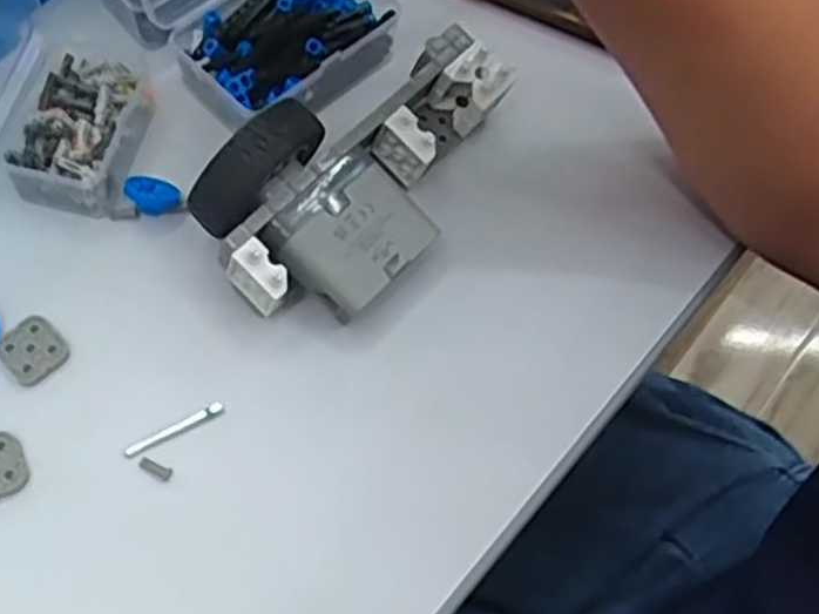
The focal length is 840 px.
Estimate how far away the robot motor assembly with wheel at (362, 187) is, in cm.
35.3
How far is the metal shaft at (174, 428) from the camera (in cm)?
33.7
